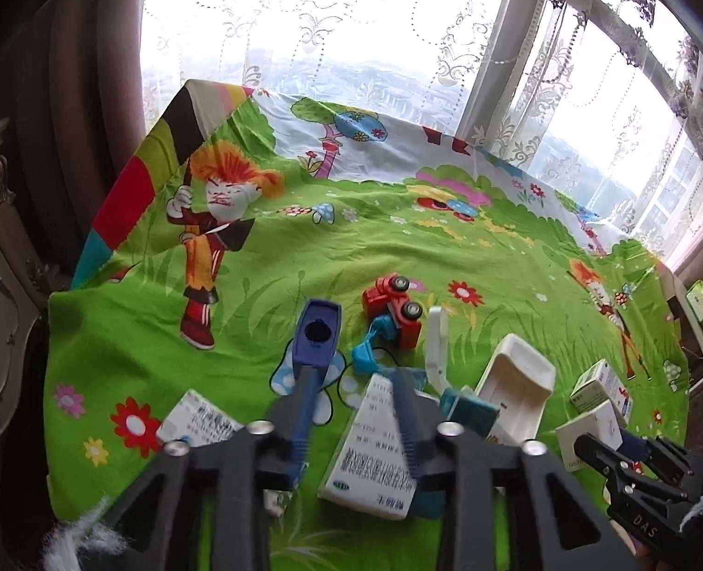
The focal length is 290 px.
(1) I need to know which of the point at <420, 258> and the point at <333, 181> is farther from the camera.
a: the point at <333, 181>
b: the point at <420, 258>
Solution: a
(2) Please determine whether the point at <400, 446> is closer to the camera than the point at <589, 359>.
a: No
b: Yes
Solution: b
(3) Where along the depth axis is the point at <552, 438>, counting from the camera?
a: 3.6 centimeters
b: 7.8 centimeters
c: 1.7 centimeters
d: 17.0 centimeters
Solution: d
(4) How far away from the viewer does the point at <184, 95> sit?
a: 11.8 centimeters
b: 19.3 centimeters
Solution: b
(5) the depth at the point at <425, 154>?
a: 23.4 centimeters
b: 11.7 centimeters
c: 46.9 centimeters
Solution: c
